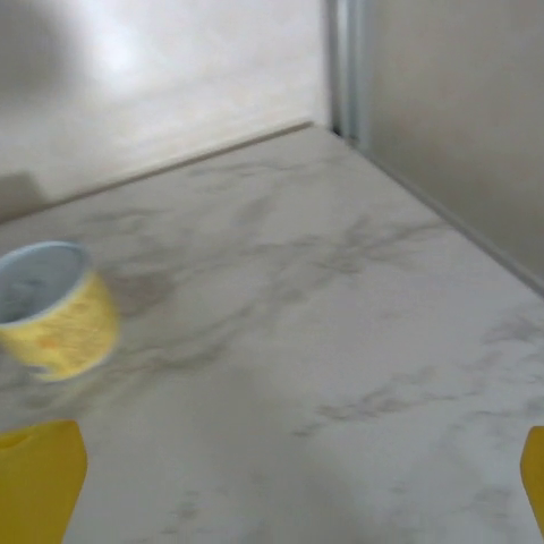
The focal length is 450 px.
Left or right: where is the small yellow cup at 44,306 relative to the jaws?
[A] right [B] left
B
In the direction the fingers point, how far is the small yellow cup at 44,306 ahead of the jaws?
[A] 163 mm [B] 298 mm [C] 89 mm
A
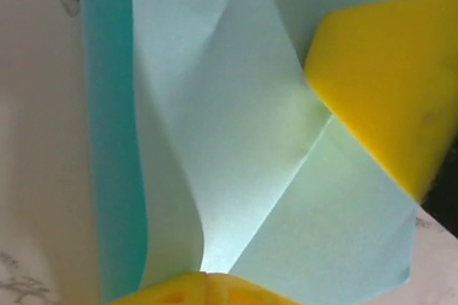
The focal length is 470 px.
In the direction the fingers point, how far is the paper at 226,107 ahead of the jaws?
16 mm.
